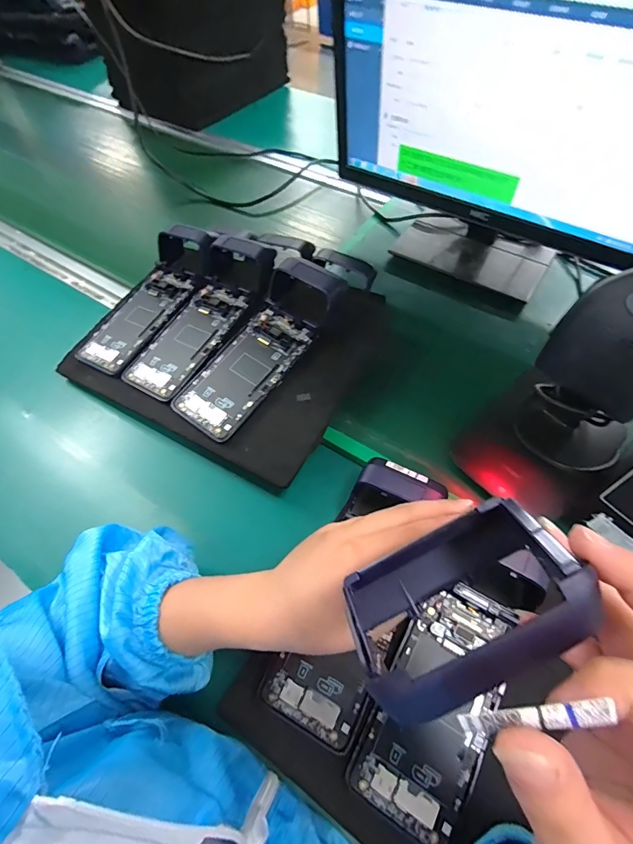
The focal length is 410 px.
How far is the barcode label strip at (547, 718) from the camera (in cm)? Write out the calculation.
Edges: (460, 726), (617, 711)
Physical span: about 4.2 cm
Apparent span = sqrt((617 - 460)^2 + (726 - 711)^2) = 158 px
Distance = focal length * physical span / apparent span = 410 * 4.2 / 158 = 10.9 cm
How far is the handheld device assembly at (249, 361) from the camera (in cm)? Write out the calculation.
Edges: (324, 269), (197, 429)
Physical span: about 22.0 cm
Apparent span = sqrt((324 - 197)^2 + (429 - 269)^2) = 204 px
Distance = focal length * physical span / apparent span = 410 * 22.0 / 204 = 44.2 cm
